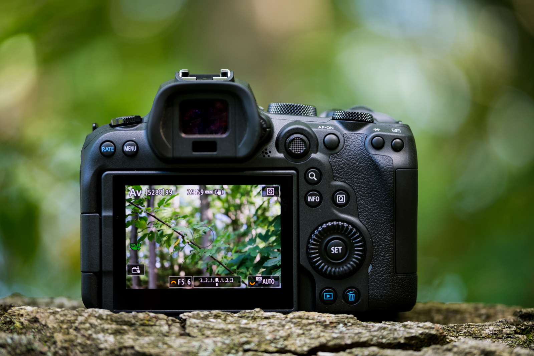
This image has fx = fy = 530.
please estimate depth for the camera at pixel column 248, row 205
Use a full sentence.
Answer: The distance from the camera to the camera at pixel column 248, row 205 is 219 millimeters.
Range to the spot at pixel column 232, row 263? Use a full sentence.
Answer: The depth of the spot at pixel column 232, row 263 is 217 millimeters.
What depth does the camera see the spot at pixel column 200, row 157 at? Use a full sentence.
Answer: The range from the camera to the spot at pixel column 200, row 157 is 209 millimeters.
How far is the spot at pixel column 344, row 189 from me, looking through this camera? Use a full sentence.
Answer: The photo places the spot at pixel column 344, row 189 at a depth of 217 millimeters.
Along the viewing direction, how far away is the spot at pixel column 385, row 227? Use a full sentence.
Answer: The distance between the lens and the spot at pixel column 385, row 227 is 216 millimeters.
